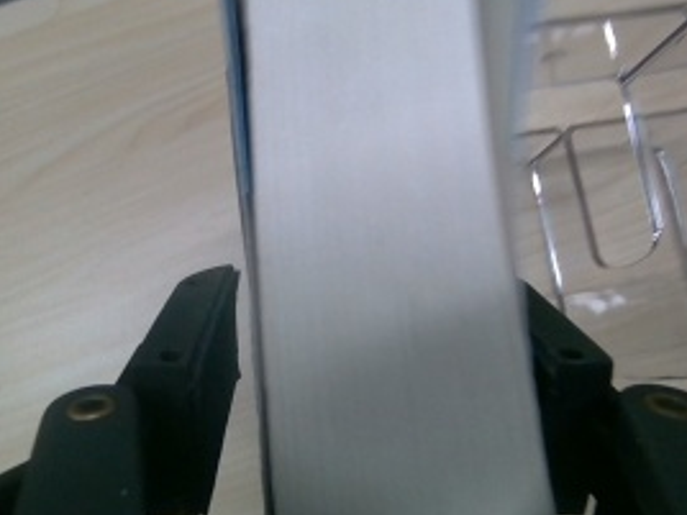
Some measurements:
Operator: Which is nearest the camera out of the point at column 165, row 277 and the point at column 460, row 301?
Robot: The point at column 460, row 301.
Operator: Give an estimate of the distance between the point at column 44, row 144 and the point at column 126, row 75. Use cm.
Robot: 6.3 centimetres.
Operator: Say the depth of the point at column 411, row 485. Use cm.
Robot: 7.3 centimetres.
